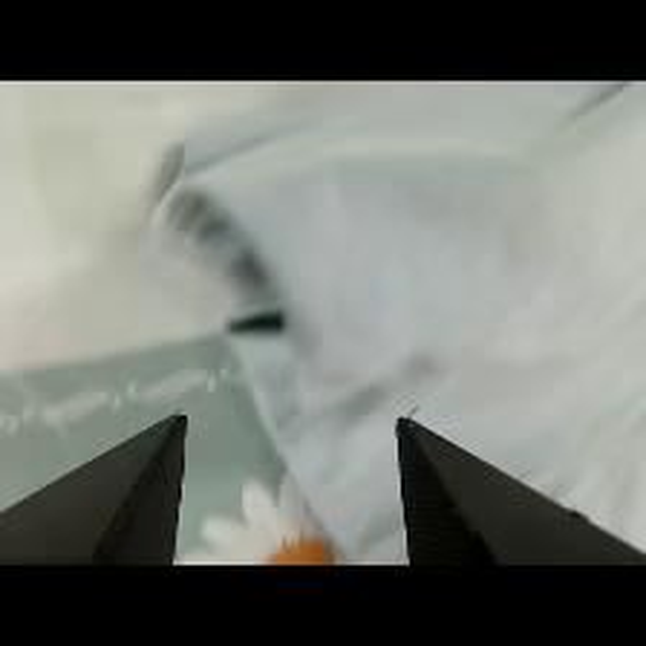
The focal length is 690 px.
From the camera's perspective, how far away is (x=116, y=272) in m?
0.23

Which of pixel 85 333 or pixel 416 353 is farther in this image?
pixel 416 353

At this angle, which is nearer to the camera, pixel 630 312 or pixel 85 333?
pixel 85 333

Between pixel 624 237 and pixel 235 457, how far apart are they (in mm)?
201

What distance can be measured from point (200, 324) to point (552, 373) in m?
0.18

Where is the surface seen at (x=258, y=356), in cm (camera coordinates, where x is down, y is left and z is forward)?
(0.8, 1.6, 26.1)

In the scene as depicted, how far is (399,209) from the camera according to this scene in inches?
10.21

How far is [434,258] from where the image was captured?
0.905ft

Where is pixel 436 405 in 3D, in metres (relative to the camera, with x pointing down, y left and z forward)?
(0.032, -0.061, 0.311)

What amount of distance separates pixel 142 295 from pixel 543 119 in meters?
0.17

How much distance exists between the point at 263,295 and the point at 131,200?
0.06 metres

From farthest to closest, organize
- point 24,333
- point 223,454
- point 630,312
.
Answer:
point 630,312, point 223,454, point 24,333

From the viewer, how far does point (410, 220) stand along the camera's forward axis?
26.4 cm

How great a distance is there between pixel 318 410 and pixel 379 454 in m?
0.04

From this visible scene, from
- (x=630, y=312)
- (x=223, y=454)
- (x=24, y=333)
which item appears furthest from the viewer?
(x=630, y=312)

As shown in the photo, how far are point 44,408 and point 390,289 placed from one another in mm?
135

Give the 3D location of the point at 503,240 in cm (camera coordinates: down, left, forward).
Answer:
(-3.9, -8.4, 28.7)

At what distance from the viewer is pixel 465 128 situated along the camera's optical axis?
257mm

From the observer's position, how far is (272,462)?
0.936 feet

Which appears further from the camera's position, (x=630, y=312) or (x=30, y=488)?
(x=630, y=312)

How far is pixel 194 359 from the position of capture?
0.25 m

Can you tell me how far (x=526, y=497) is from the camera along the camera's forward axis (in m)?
0.09

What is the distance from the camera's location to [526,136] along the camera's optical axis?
269 millimetres
